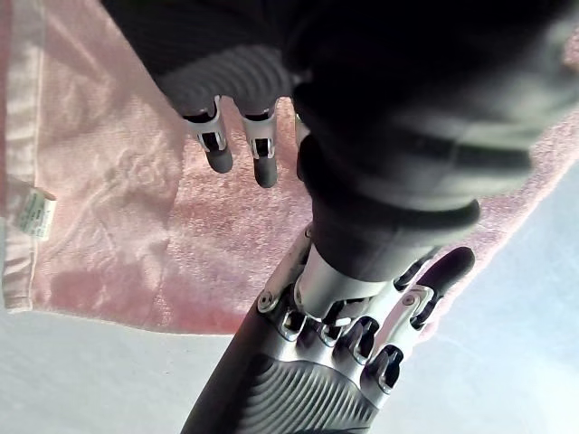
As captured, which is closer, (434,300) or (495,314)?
(434,300)

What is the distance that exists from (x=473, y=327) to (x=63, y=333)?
0.447 meters

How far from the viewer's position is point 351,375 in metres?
0.132

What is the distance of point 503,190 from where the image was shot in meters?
0.070

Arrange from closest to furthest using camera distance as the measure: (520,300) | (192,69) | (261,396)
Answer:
(192,69) < (261,396) < (520,300)

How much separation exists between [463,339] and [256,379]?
0.271 metres

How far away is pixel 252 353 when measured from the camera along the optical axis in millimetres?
125

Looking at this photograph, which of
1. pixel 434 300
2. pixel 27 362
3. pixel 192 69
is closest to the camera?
pixel 192 69

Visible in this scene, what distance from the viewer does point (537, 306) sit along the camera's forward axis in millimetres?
269

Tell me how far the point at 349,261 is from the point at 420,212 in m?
0.025

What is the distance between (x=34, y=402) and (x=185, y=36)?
546 millimetres

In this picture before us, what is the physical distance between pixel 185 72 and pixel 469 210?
0.285 ft

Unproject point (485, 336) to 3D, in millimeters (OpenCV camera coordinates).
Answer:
(200, 117, 293)

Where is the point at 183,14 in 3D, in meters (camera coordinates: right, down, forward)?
(-0.027, -0.051, 0.065)

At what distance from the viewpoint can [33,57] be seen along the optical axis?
0.599 ft

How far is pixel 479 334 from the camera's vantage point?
290 millimetres

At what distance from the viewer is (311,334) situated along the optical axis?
128 millimetres

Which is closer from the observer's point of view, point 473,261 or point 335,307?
point 335,307

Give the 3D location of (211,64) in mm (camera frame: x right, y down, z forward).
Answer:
(-24, -45, 76)

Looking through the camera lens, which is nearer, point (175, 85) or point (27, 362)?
point (175, 85)

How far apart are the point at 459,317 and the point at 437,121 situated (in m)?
0.290

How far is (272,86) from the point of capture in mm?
84

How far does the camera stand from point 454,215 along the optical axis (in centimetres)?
6.7
